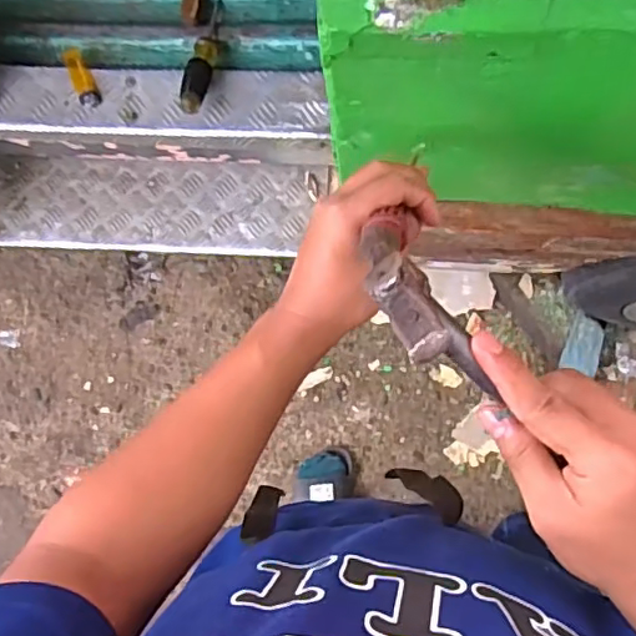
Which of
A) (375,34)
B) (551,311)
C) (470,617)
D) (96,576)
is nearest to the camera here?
(470,617)

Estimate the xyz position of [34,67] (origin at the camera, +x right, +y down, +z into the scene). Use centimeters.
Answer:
(-37.8, -32.3, 96.0)

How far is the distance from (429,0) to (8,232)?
941 mm

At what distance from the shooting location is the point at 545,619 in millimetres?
312

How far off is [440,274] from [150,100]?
0.623 metres

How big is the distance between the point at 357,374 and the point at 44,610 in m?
1.058

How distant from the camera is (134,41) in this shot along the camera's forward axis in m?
0.972

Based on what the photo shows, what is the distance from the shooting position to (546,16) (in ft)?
1.480

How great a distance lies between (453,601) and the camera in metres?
0.306

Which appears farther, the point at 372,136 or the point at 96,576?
the point at 372,136

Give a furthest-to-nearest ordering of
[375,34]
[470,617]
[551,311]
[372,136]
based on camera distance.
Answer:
1. [551,311]
2. [372,136]
3. [375,34]
4. [470,617]

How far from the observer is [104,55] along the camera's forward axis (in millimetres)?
968

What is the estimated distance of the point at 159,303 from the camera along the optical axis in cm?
137.9

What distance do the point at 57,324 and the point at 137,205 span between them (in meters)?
0.343

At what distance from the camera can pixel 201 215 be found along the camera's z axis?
3.876ft

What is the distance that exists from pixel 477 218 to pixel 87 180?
708 mm

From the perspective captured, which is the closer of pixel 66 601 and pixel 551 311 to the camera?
pixel 66 601

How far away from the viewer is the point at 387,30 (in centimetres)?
46.4

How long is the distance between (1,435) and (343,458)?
683 mm

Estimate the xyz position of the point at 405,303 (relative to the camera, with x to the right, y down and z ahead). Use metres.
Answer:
(0.035, -0.004, 0.289)

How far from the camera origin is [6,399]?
1355 millimetres

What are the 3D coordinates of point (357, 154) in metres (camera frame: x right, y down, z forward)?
(0.031, -0.134, 0.612)

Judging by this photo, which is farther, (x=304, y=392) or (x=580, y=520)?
(x=304, y=392)
